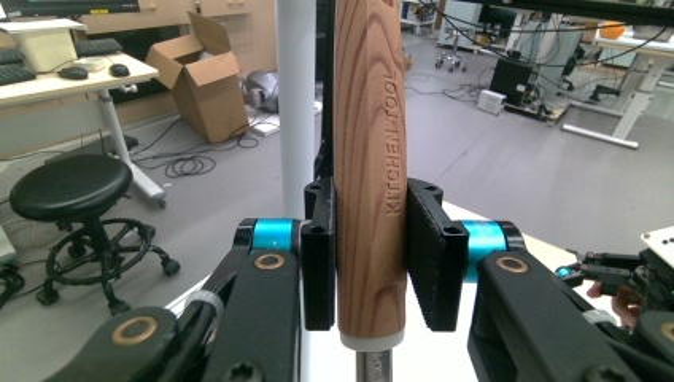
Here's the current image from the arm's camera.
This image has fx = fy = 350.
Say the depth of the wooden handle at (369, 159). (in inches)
3.2 inches
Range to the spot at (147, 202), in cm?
167.1 centimeters
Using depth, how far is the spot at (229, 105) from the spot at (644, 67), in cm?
324.0 centimeters
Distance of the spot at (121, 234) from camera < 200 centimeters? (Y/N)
Y
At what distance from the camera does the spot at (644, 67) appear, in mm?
2765 millimeters
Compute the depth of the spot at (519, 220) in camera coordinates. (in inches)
69.6 inches
